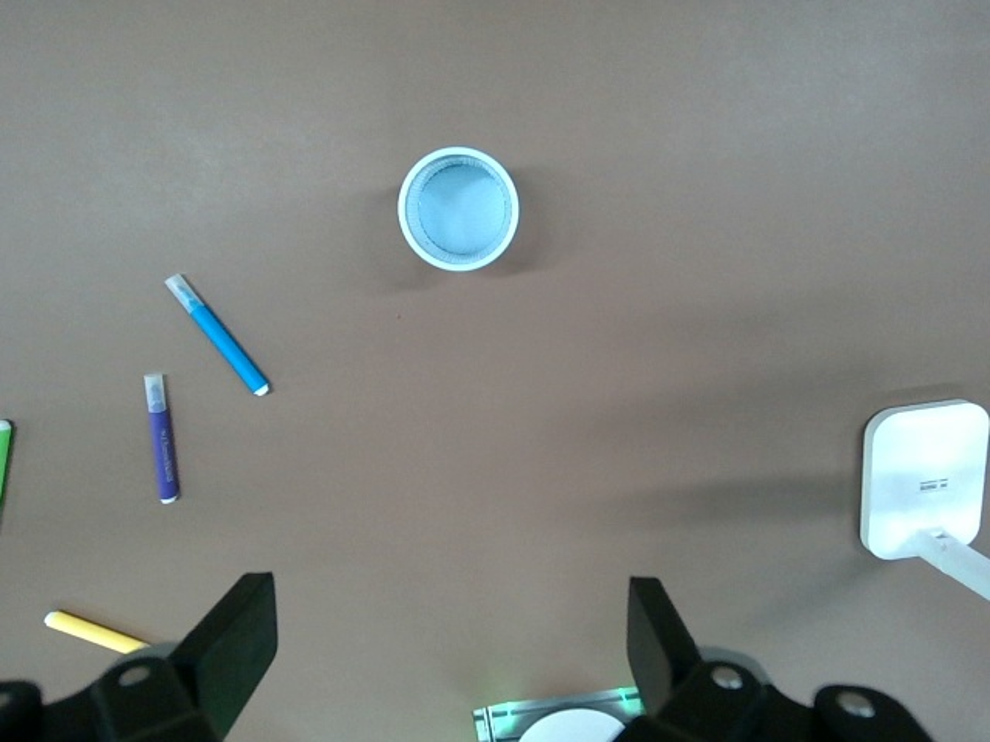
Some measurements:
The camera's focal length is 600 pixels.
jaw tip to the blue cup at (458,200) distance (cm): 42.6
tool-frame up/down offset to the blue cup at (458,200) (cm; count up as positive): 17.0
